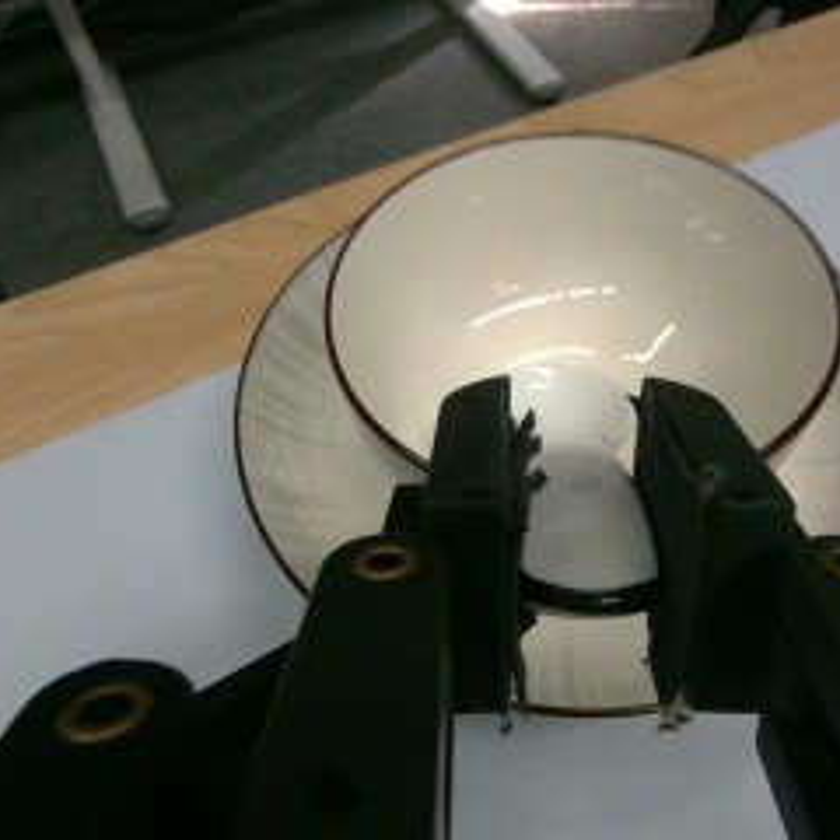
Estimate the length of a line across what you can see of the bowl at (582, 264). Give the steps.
True size ≈ 11.3 cm
Edge pixels: (327, 299), (838, 299)
Size in pixels = 838 − 327 = 511 px
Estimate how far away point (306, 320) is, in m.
0.220
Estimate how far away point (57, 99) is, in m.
1.445
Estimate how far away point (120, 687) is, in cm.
6.0
